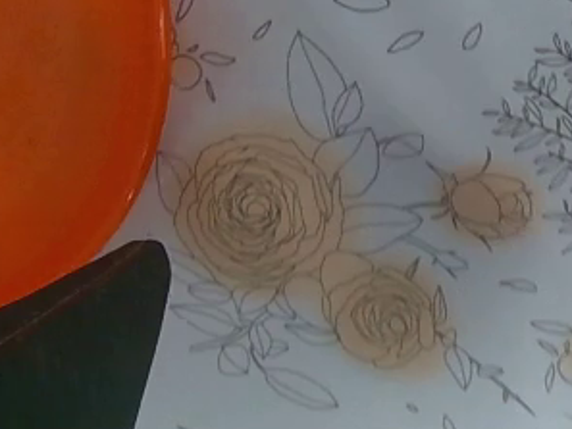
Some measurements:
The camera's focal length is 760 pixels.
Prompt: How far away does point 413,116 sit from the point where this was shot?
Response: 17.3 centimeters

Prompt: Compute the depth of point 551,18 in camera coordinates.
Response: 15.9 centimeters

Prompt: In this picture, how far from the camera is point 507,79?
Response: 16.5 centimeters

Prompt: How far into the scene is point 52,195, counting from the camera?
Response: 19.0 centimeters

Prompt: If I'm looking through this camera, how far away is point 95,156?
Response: 18.4 centimeters

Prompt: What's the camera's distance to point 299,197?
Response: 18.5 centimeters

